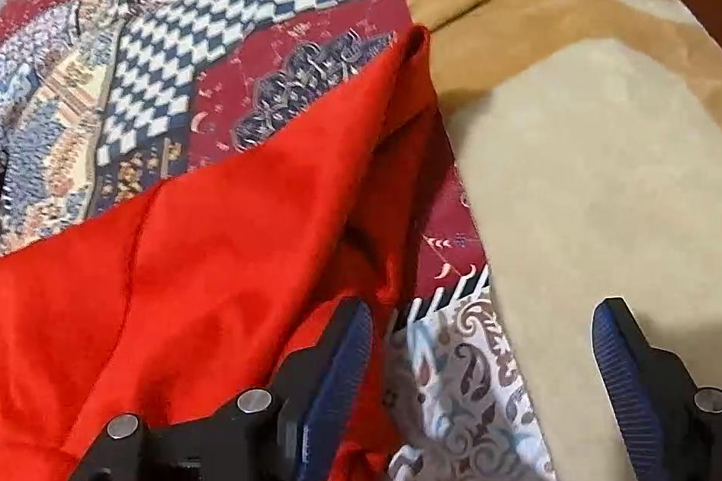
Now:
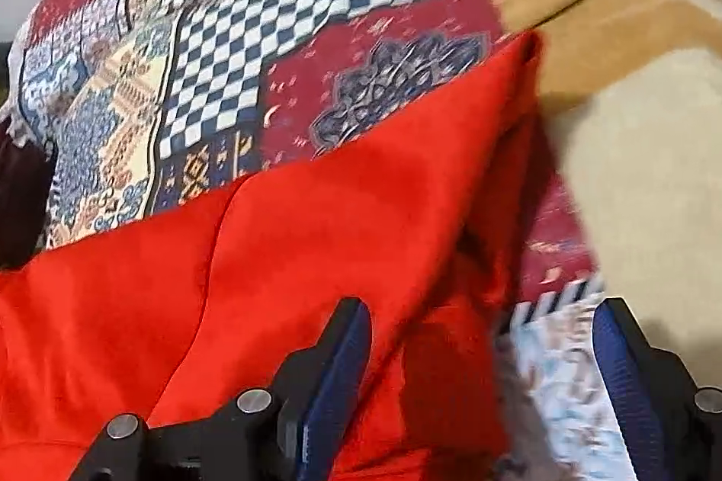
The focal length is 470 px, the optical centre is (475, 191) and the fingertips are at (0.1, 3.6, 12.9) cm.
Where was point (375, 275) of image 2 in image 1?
[272, 276]
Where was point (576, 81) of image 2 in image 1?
[478, 76]
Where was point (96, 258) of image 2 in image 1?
[36, 263]
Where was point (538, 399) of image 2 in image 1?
[430, 395]
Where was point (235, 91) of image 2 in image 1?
[168, 98]
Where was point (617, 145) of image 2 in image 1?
[517, 137]
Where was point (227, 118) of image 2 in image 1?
[159, 124]
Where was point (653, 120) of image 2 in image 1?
[557, 111]
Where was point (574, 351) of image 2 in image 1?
[463, 346]
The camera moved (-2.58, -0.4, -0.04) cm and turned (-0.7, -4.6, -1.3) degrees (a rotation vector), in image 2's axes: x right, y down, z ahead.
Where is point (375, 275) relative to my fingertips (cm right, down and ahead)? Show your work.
Match in image 1: (272, 276)
Lens distortion: too large to triangulate
Depth by eye ≈ 15.8 cm
Right of the camera ≈ -3.5 cm
Down from the camera ≈ 2.9 cm
From the fingertips = (right, down, depth) - fingertips = (-3.5, 2.9, 15.8) - (0.1, 3.6, 12.9) = (-3.6, -0.7, 2.9) cm
Between the fingers? no
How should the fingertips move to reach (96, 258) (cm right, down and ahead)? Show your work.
Match in image 1: (36, 263)
Lens distortion: too large to triangulate
Depth by eye ≈ 20.5 cm
Right of the camera ≈ -22.0 cm
Down from the camera ≈ 3.9 cm
From the fingertips = (right, down, depth) - fingertips = (-22.0, 3.9, 20.5) - (0.1, 3.6, 12.9) = (-22.1, 0.3, 7.6) cm
Between the fingers? no
